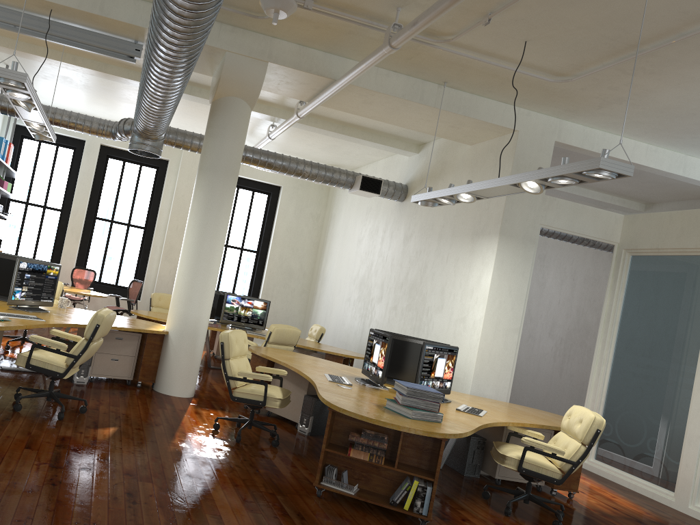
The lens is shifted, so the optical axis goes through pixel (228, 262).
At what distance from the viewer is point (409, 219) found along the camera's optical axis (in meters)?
10.3

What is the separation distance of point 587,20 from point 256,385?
458cm

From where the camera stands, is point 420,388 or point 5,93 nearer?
point 420,388

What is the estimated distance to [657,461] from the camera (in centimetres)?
707

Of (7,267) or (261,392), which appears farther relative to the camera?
(7,267)

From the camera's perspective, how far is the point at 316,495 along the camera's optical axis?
4.68 m

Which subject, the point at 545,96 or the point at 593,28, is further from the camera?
the point at 545,96

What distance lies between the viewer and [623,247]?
8.07m

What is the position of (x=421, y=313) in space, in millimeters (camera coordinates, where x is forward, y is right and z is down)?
(9300, 2954, 781)

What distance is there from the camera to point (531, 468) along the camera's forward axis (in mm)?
5129

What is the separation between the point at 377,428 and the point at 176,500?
1.72 m

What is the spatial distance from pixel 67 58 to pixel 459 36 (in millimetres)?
5850

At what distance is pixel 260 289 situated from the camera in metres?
14.5

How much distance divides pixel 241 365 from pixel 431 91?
4269 mm

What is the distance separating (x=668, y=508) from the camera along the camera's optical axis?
6.63 meters

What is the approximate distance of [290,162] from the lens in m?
10.2

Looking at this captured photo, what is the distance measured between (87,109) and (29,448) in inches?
377

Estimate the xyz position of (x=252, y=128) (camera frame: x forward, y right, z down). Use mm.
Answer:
(11570, 452, -2564)

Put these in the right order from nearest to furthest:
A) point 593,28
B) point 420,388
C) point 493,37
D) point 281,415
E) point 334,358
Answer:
point 420,388 < point 593,28 < point 493,37 < point 281,415 < point 334,358

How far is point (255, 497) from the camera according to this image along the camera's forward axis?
14.4 feet

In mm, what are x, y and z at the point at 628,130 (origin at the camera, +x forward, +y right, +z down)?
(7900, 5209, -1715)

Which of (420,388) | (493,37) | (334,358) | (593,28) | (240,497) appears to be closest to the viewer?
(240,497)

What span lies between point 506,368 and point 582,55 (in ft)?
12.7
